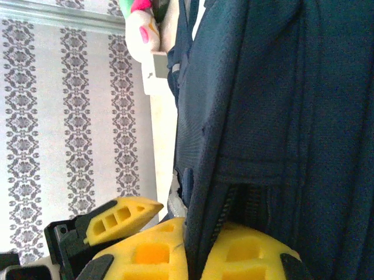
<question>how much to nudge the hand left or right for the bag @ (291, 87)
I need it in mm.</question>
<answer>For the bag @ (291, 87): 33 mm right.</answer>
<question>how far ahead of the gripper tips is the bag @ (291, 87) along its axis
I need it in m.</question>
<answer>That'd be 0.006 m.</answer>
